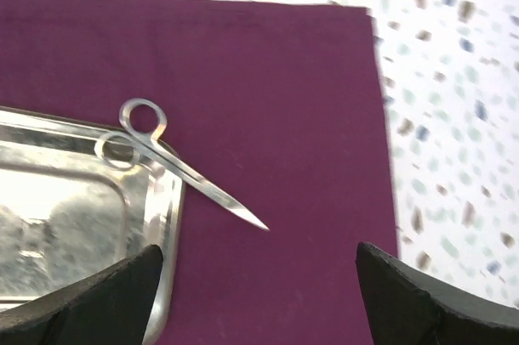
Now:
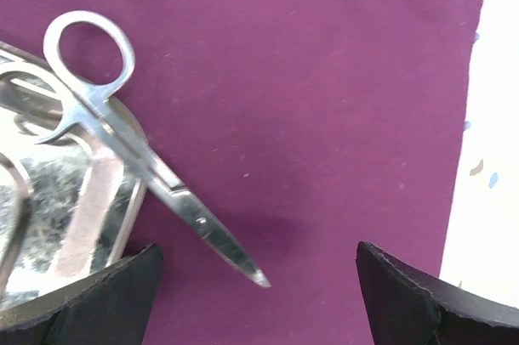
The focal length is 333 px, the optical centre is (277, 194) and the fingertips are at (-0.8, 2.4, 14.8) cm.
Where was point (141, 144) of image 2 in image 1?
[177, 160]
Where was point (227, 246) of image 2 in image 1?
[241, 210]
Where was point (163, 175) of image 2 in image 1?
[192, 174]
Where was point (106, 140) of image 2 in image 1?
[159, 162]
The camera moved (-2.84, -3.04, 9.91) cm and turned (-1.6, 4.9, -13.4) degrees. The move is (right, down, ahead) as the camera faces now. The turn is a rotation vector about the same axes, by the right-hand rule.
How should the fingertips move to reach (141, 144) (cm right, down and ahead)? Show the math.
Same point in image 1: (177, 160)
Lens distortion: small
Corrected for the turn = (177, 160) rotated by (1.6, -4.9, 13.4) degrees = (157, 123)
Shift in y = 123 - 144 = -21 px
Pixels from centre = 123 - 194 = -71 px
Depth = (focal length * move down - pixels from centre * move ahead) / shift = (333 * (-3.04) - (-71) * 9.91) / (-21) = (-1012.32 - (-703.61)) / (-21) = -308.71 / (-21) = 14.7 cm
Right of the camera = (x - centre x) * depth / focal length = (141 - 277) * 14.7 / 333 = -6.0 cm
Down from the camera = (y - centre y) * depth / focal length = (144 - 194) * 14.7 / 333 = -2.2 cm
Offset = (right, down, depth) - fingertips = (-6.0, -2.2, 14.7) - (-0.8, 2.4, 14.8) = (-5.2, -4.6, -0.1) cm
Would closing now pinch that exact spot? no
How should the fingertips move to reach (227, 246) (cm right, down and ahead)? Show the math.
Same point in image 1: (241, 210)
Lens distortion: small
Corrected for the turn = (241, 210) rotated by (1.6, -4.9, 13.4) degrees = (210, 189)
Shift in y = 189 - 246 = -57 px
Pixels from centre = 189 - 194 = -5 px
Depth = (focal length * move down - pixels from centre * move ahead) / shift = (333 * (-3.04) - (-5) * 9.91) / (-57) = (-1012.32 - (-49.55)) / (-57) = -962.77 / (-57) = 16.9 cm
Right of the camera = (x - centre x) * depth / focal length = (227 - 277) * 16.9 / 333 = -2.5 cm
Down from the camera = (y - centre y) * depth / focal length = (246 - 194) * 16.9 / 333 = 2.6 cm
Offset = (right, down, depth) - fingertips = (-2.5, 2.6, 16.9) - (-0.8, 2.4, 14.8) = (-1.7, 0.2, 2.1) cm
Would closing now pinch that exact spot? maybe
